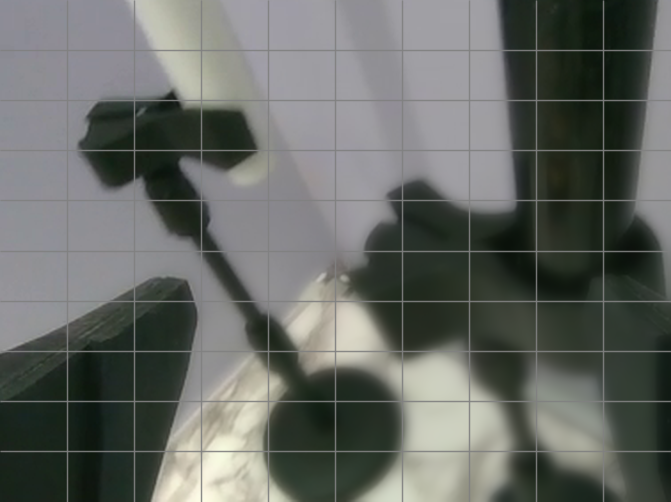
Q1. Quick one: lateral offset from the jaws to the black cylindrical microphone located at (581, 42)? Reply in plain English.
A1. The left/right gap between the gripper fingers and the black cylindrical microphone located at (581, 42) measures 1.6 inches right.

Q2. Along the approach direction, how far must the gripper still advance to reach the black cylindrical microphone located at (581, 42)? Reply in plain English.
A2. Only counting the approach direction, the black cylindrical microphone located at (581, 42) is forward of the fingertip plane by 1.5 inches.

